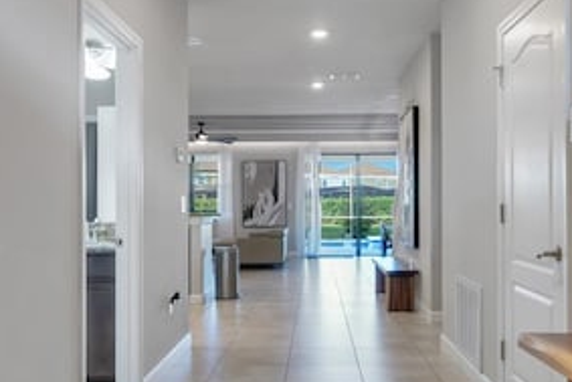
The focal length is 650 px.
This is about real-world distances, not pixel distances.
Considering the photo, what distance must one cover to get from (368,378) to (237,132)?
340 inches

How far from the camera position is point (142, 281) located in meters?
3.90

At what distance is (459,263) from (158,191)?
2.19 metres

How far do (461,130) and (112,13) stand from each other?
245 cm

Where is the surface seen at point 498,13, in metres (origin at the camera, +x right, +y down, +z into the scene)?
(1.20, -1.00, 3.65)

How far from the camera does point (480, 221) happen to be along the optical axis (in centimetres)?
404

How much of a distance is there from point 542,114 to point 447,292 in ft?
7.99

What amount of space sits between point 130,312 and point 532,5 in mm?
2696

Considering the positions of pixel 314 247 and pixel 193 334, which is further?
pixel 314 247

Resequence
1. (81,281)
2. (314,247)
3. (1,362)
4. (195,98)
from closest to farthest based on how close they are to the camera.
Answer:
1. (1,362)
2. (81,281)
3. (195,98)
4. (314,247)

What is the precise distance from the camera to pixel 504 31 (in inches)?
137

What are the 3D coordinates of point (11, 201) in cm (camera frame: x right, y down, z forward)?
(-95, 4, 227)

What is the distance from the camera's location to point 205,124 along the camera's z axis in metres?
12.3

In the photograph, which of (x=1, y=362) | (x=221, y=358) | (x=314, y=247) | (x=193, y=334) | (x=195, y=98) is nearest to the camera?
(x=1, y=362)

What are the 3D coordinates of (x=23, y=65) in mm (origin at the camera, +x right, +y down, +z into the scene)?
(-951, -450, 2397)

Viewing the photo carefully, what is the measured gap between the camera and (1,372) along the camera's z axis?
85.0 inches

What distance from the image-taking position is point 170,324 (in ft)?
15.7

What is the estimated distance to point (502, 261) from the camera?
137 inches

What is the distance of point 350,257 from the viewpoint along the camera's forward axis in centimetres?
1515

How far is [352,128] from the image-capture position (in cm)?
1259

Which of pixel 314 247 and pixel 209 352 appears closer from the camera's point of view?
pixel 209 352

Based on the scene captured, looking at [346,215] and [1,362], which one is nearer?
[1,362]

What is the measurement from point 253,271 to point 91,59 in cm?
752
